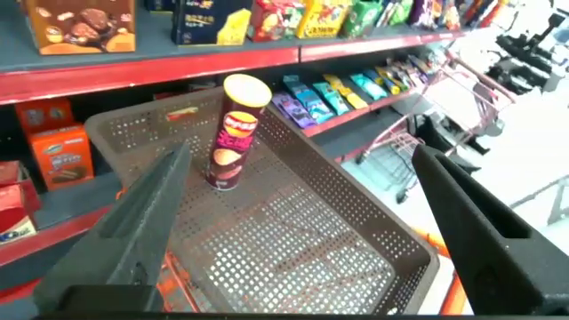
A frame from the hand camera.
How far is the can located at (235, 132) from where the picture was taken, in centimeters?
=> 45.9 cm or so.
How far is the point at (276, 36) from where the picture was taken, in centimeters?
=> 73.3 cm or so.
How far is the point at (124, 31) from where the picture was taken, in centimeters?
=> 48.1 cm or so.
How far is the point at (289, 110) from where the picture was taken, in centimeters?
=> 118.0 cm or so.
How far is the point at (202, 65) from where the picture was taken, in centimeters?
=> 59.9 cm or so.
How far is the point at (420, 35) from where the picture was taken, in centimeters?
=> 127.0 cm or so.
